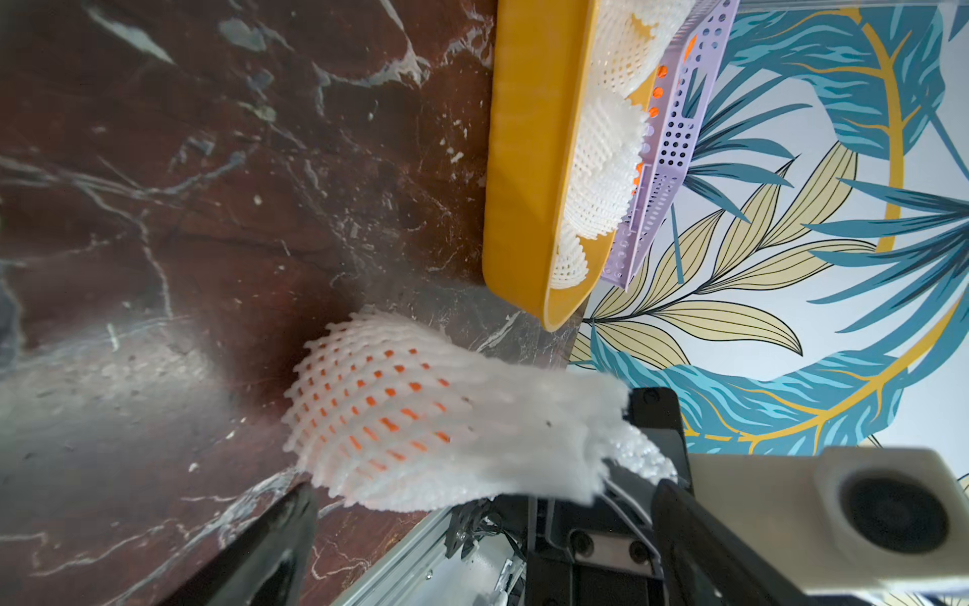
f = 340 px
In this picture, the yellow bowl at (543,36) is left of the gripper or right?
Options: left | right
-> right
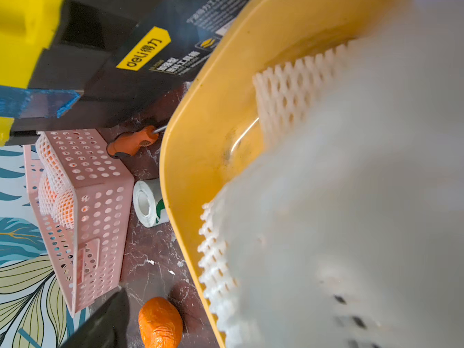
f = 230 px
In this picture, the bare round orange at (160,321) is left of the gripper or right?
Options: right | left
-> left
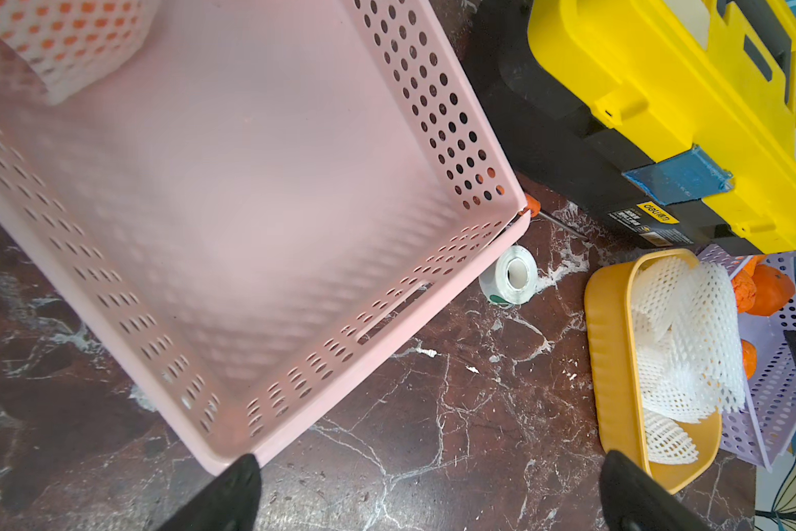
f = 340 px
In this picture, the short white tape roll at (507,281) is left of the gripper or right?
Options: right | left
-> right
